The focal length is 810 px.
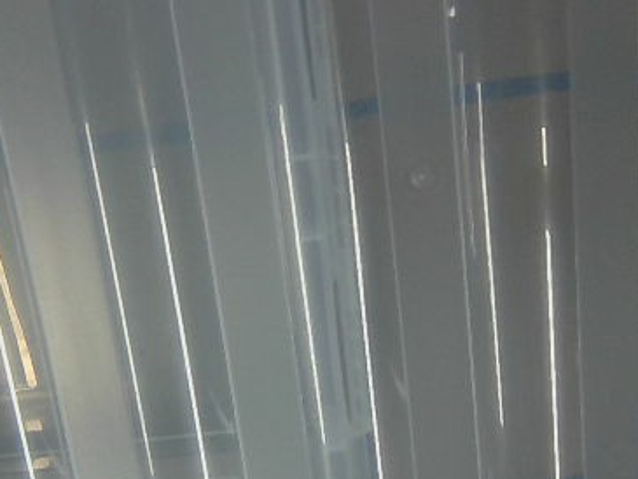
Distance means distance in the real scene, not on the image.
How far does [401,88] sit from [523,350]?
0.100 metres

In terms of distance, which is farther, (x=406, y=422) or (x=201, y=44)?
(x=406, y=422)

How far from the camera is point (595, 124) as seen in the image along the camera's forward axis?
10.45 inches

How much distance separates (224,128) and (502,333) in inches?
4.62

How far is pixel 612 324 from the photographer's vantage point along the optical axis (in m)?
0.278

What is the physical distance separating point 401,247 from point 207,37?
9.2cm

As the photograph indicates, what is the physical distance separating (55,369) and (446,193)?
151 millimetres

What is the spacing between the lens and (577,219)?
0.271 meters

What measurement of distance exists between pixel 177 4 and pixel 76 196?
0.071m

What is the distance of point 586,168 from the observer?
268 mm

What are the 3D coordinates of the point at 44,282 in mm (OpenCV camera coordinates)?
(-94, 15, 284)

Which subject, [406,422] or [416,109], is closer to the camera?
[416,109]

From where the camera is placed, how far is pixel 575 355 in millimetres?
280

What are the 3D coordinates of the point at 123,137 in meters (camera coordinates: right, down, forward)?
(-0.064, -0.033, 0.273)

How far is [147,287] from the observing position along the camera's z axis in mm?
283

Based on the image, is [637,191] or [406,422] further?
[406,422]

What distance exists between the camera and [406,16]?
0.859 ft

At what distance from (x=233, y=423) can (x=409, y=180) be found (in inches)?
4.24

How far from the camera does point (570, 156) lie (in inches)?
10.53

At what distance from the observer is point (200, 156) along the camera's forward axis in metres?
0.273

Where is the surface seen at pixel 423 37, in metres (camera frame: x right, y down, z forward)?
(0.033, -0.064, 0.263)
